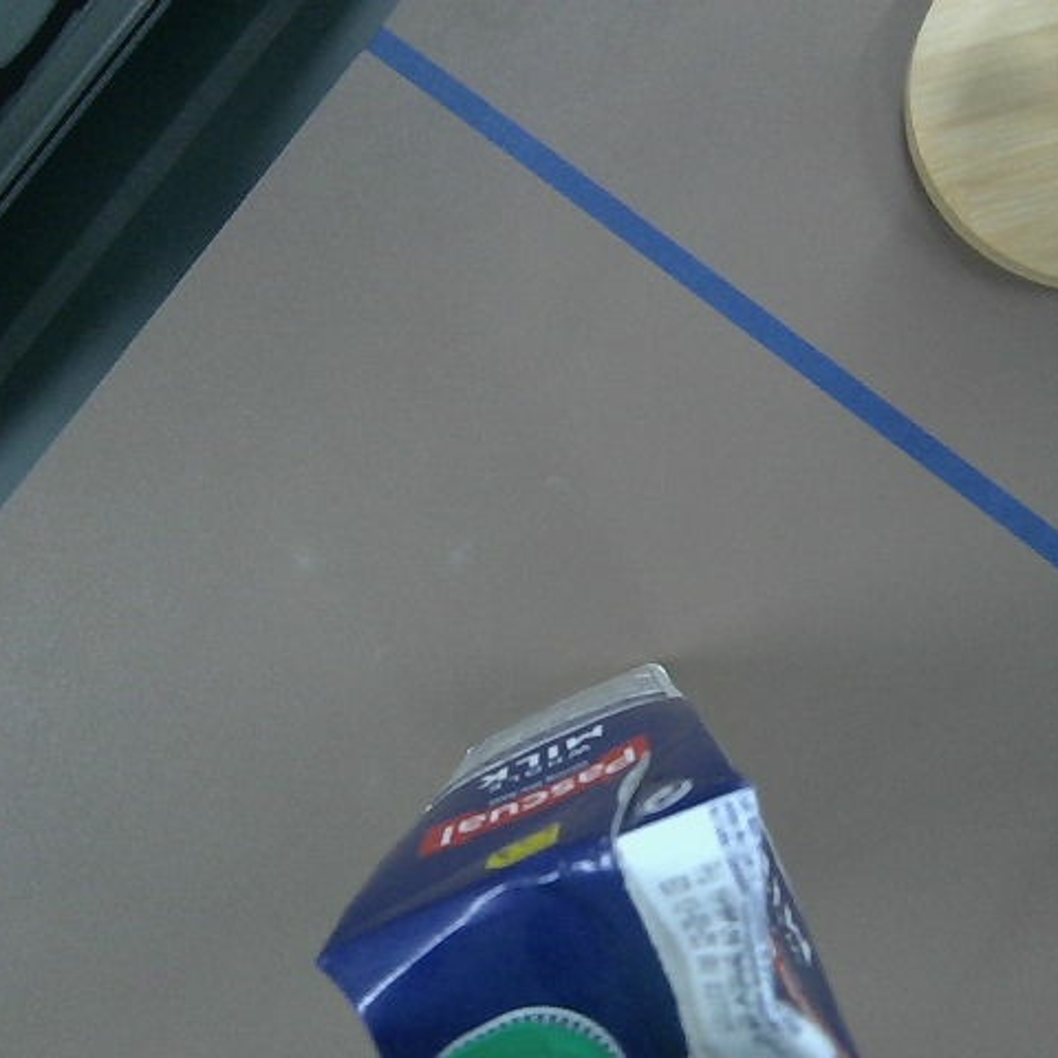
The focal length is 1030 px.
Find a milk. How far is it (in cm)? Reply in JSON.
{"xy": [585, 913], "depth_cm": 14.9}
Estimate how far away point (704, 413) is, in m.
0.342
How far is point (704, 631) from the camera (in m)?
0.339
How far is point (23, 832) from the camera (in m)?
0.338
